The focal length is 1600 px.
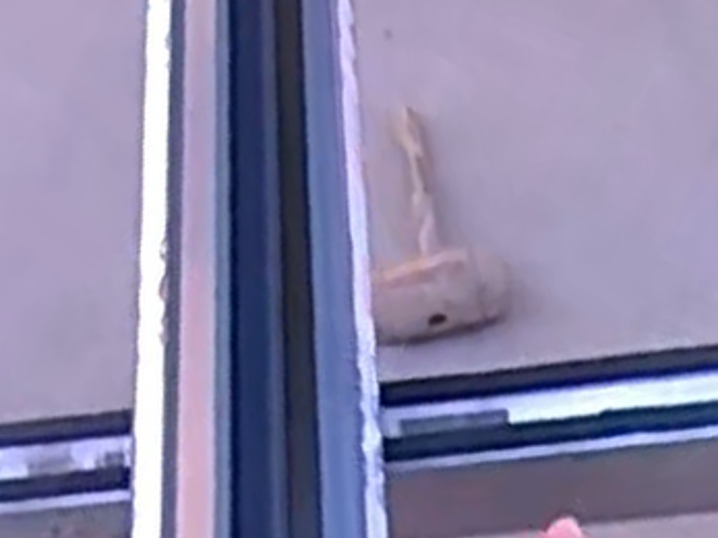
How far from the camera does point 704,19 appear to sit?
192.1 centimetres

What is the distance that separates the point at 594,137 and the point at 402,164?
0.224 meters

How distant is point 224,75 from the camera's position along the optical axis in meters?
0.653

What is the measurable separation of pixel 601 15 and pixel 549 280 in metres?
0.433

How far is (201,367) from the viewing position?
57.0 cm

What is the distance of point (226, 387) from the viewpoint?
1.859 ft

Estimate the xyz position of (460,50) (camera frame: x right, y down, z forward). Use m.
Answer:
(0.122, -0.263, 1.920)

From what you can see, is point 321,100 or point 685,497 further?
point 685,497

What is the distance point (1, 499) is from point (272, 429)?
0.208 metres

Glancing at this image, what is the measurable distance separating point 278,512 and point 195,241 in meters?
0.109

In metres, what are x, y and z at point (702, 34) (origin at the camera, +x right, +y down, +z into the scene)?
(0.413, -0.283, 1.904)

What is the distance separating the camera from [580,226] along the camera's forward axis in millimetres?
1721

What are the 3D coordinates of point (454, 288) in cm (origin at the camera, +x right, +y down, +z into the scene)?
(9.8, 2.0, 164.6)

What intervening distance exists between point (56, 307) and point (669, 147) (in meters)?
0.745

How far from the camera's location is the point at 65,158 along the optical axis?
195.7 centimetres

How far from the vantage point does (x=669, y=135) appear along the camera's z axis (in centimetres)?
179.9

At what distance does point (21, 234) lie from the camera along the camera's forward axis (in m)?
1.932

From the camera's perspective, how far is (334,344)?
56.2 centimetres

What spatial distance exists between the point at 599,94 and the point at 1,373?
2.544 feet
